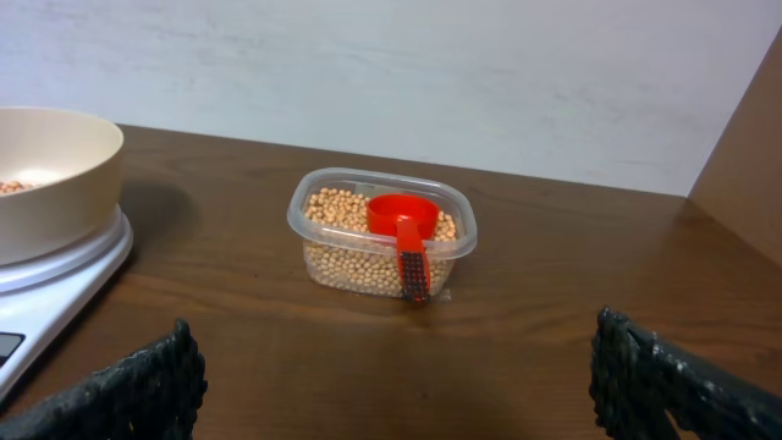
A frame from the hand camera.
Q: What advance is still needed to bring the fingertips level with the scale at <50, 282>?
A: 16.3 cm.
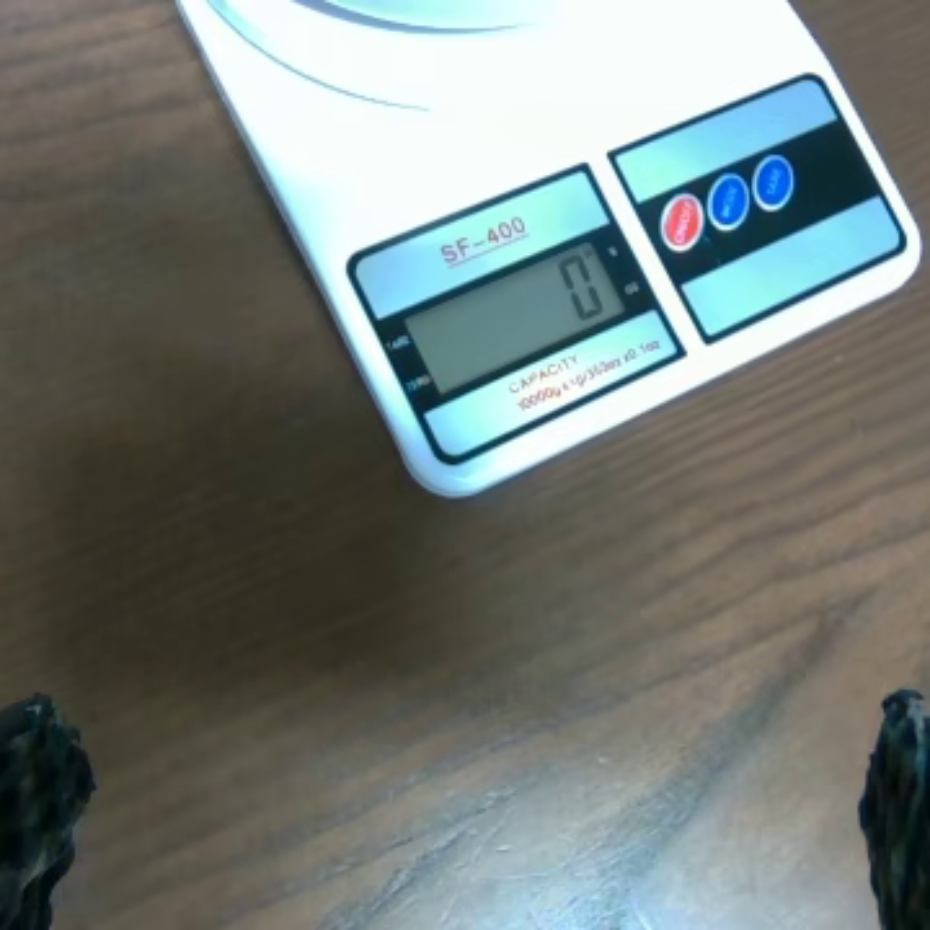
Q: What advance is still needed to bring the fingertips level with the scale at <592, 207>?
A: 14.6 cm.
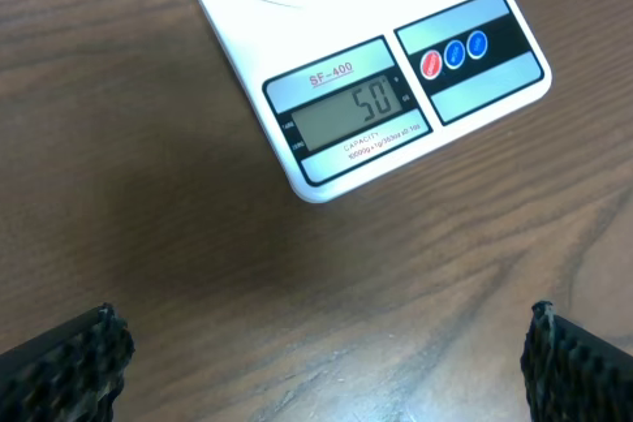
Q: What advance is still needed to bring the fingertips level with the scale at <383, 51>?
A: 14.7 cm.
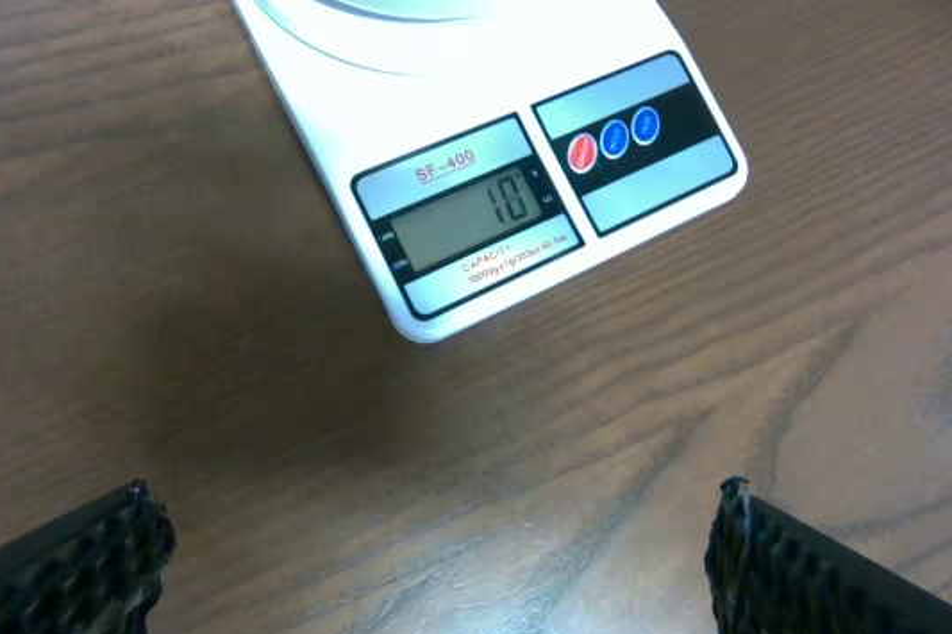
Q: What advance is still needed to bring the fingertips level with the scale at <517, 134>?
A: 14.7 cm.
